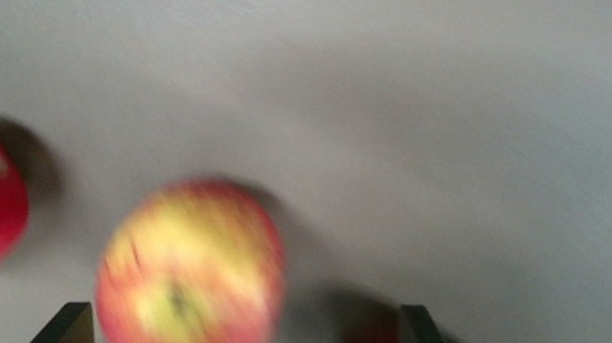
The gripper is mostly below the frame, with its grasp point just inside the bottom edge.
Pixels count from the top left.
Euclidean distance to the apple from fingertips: 0.03 m
